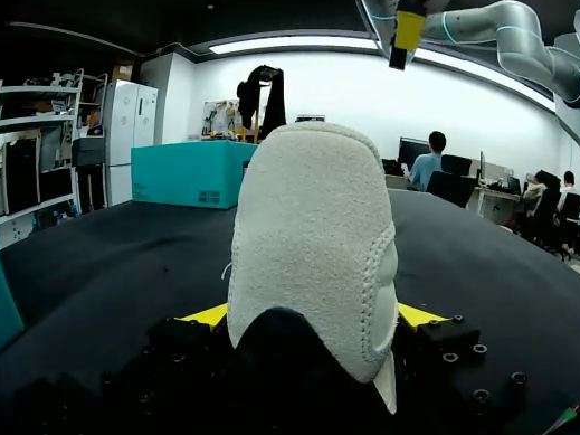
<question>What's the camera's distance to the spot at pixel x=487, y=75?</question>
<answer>~204 cm.</answer>
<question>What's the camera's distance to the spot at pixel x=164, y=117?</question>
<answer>~291 cm.</answer>
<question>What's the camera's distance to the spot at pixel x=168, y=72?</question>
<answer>~275 cm.</answer>
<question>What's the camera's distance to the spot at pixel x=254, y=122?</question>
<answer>~248 cm.</answer>
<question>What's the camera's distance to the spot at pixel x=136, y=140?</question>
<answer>~257 cm.</answer>
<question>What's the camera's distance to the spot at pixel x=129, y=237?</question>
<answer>~29 cm.</answer>
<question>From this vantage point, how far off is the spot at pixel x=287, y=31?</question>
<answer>~247 cm.</answer>
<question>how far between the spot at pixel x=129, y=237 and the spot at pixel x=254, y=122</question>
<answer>~245 cm.</answer>
